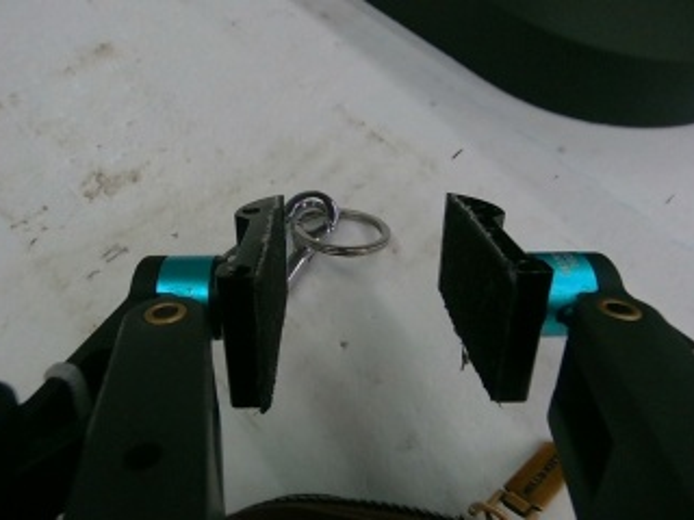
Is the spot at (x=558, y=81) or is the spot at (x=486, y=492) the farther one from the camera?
The spot at (x=558, y=81)

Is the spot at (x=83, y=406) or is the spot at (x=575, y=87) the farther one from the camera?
The spot at (x=575, y=87)

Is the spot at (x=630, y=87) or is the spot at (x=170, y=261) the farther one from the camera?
The spot at (x=630, y=87)

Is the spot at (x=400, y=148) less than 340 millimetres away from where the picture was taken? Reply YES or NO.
YES

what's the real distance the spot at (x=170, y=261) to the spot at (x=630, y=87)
158 millimetres

